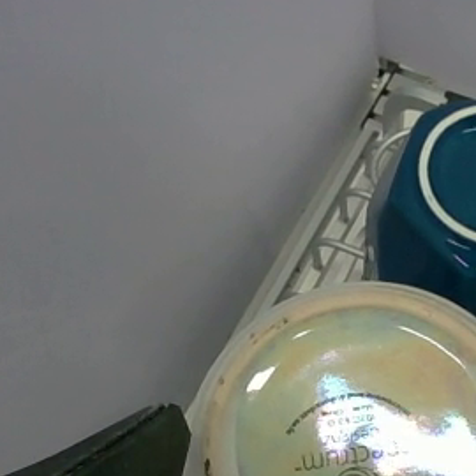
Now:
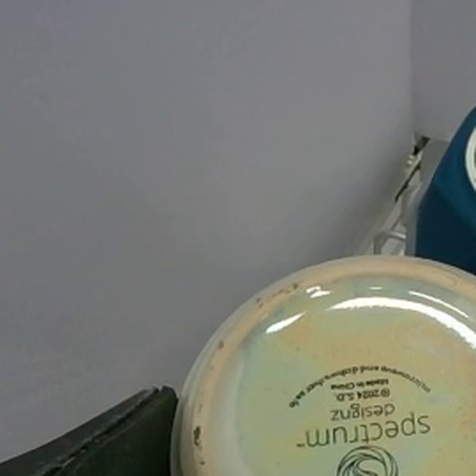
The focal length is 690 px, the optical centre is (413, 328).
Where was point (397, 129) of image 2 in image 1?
[360, 54]
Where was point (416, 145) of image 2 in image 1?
[381, 68]
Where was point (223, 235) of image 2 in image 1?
[189, 182]
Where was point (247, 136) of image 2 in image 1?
[208, 82]
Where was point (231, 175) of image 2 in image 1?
[194, 123]
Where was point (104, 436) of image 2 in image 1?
on the gripper
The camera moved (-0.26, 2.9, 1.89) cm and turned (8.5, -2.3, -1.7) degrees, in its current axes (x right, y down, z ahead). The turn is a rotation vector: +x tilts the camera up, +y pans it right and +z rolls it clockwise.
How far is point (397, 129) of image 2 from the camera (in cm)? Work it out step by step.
In image 1: (360, 54)
Lens distortion: small
With the camera's turn undone = (360, 54) rotated by (-8.5, 2.3, 1.7) degrees = (396, 166)
Parallax in y = 166 - 129 = 37 px
Pixels from centre = 166 - 328 = -162 px
Depth = (focal length × move down - pixels from centre × move ahead) / parallax = (690 × 2.9 - (-162) × 1.89) / 37 = (2001 - (-306.18)) / 37 = 2307.18 / 37 = 62.4 cm
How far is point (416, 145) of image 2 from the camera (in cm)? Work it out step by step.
In image 1: (381, 68)
Lens distortion: small
With the camera's turn undone = (381, 68) rotated by (-8.5, 2.3, 1.7) degrees = (415, 179)
Parallax in y = 179 - 145 = 34 px
Pixels from centre = 179 - 328 = -149 px
Depth = (focal length × move down - pixels from centre × move ahead) / parallax = (690 × 2.9 - (-149) × 1.89) / 34 = (2001 - (-281.61)) / 34 = 2282.61 / 34 = 67.1 cm
